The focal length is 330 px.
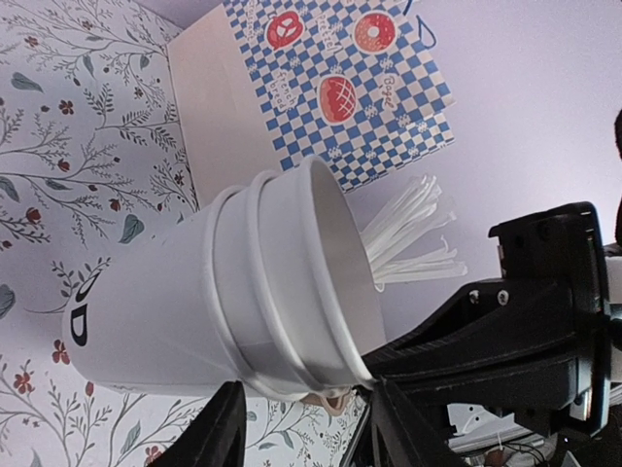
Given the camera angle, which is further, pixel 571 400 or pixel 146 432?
pixel 146 432

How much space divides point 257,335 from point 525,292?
94mm

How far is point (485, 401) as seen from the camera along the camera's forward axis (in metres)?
0.091

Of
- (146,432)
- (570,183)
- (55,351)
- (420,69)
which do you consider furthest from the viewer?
(570,183)

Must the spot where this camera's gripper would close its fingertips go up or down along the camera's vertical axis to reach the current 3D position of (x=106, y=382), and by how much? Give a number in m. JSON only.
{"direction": "down", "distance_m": 0.021}

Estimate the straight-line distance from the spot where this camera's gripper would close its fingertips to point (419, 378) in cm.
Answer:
3.7

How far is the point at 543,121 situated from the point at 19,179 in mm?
792

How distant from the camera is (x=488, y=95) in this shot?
57.4 centimetres

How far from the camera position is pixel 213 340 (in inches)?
3.50

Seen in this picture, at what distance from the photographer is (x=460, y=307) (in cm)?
13.4

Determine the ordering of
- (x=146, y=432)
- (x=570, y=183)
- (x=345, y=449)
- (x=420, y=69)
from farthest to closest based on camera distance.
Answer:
(x=570, y=183) > (x=345, y=449) > (x=420, y=69) > (x=146, y=432)

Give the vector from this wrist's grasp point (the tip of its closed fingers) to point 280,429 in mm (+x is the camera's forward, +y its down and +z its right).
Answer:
(216, 163, -30)

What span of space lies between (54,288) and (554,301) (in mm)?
264

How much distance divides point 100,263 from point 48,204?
0.195ft

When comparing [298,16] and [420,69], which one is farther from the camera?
[298,16]

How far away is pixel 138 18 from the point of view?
1.165 ft

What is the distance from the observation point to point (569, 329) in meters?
0.086

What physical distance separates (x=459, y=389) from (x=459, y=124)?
24.81 inches

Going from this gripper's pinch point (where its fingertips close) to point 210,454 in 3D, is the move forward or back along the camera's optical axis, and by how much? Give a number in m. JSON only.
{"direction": "back", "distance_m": 0.035}

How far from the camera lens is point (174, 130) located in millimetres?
354

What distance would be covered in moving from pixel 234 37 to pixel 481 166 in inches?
20.04

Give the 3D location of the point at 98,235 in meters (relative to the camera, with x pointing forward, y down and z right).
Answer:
(0.220, 0.006, -0.161)

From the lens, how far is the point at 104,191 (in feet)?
0.783

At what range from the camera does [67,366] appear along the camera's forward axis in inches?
6.25

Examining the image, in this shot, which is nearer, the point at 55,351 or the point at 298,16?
the point at 55,351

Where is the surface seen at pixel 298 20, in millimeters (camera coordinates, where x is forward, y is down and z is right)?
(320, -231, -10)

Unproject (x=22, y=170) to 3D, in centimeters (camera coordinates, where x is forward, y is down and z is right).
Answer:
(17.2, -4.1, -20.2)
